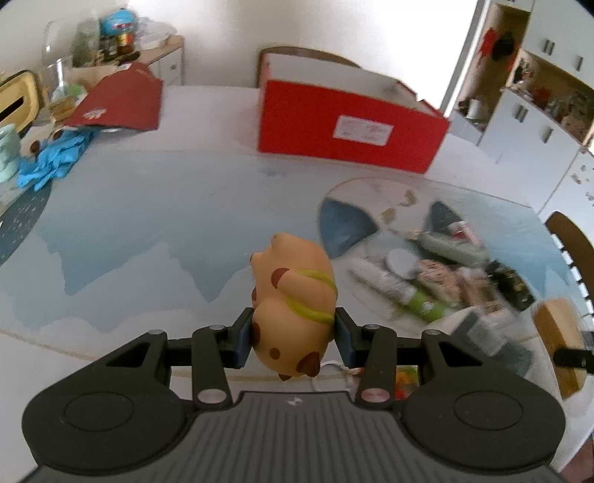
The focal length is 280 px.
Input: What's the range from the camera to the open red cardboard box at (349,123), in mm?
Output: 345 mm
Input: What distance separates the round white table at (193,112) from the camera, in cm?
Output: 44.1 cm
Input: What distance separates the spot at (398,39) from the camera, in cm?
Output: 92.7 cm
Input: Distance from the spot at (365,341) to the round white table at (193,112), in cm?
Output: 49.0 cm
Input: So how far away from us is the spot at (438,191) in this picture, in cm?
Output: 40.2 cm
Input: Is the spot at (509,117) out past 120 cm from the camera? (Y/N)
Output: Y
